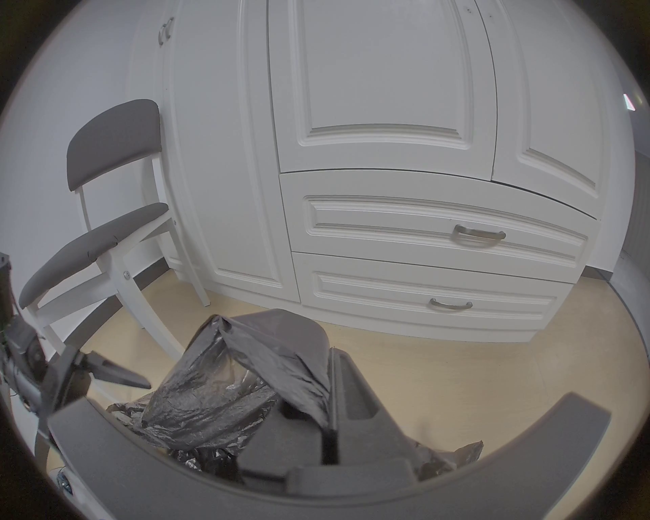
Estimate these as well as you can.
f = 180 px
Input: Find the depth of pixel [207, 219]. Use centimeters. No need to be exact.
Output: 46 centimeters.
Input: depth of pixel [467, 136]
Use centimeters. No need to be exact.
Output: 20 centimeters.
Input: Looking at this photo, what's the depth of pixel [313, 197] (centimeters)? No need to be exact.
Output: 34 centimeters.
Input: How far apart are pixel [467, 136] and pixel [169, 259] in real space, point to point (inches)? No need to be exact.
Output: 45 inches.
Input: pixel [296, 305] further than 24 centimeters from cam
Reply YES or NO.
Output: YES.
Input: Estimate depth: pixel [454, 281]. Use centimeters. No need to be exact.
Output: 33 centimeters.
